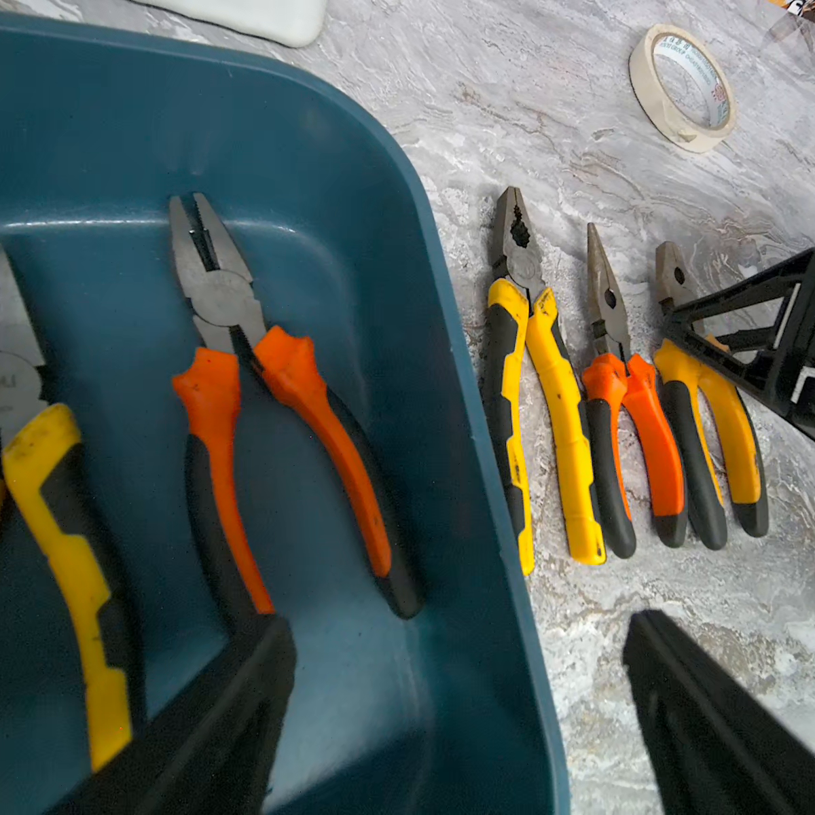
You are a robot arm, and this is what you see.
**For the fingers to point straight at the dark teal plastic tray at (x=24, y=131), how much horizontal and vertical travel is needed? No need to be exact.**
Left by 13 cm, up by 9 cm.

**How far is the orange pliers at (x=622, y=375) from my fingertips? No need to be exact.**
16 cm.

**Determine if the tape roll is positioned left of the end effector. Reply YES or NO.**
NO.

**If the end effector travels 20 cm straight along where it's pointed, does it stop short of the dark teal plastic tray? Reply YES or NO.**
NO.

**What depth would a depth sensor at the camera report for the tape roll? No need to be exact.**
32 cm.

